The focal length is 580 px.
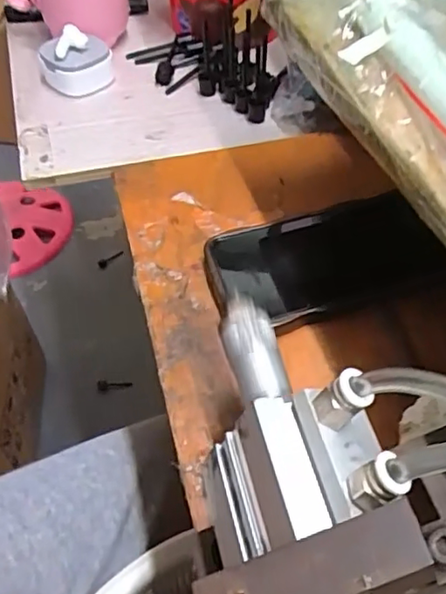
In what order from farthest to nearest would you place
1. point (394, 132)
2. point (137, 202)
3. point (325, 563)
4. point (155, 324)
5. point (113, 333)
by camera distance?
point (113, 333)
point (137, 202)
point (155, 324)
point (394, 132)
point (325, 563)

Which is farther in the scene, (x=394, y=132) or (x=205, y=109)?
(x=205, y=109)

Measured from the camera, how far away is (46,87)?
512 millimetres

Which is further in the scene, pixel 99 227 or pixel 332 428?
pixel 99 227

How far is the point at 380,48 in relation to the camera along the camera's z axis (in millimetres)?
275

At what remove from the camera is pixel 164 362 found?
0.335 meters

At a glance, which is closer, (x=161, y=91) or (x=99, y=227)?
(x=161, y=91)

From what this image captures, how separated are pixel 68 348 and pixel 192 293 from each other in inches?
35.25

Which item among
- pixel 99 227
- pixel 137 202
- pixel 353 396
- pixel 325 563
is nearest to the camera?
pixel 325 563

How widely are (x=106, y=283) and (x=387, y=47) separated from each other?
42.90 inches

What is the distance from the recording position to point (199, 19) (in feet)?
1.700

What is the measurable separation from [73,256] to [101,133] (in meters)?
0.896

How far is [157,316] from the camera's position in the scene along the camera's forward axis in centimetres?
35.5

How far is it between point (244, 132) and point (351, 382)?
0.321 metres

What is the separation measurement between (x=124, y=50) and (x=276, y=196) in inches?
9.04

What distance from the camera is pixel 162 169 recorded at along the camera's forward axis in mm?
441

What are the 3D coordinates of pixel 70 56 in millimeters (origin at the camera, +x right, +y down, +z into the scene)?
(-125, -198, 486)

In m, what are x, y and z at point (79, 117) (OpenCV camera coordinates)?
(-0.116, -0.147, 0.482)

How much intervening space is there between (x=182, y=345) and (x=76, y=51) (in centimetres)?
28.9

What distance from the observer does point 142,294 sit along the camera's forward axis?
0.367m

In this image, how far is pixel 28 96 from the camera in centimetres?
49.2

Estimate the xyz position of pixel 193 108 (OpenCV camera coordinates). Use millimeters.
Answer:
(-25, -159, 491)

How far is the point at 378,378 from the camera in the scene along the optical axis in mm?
195
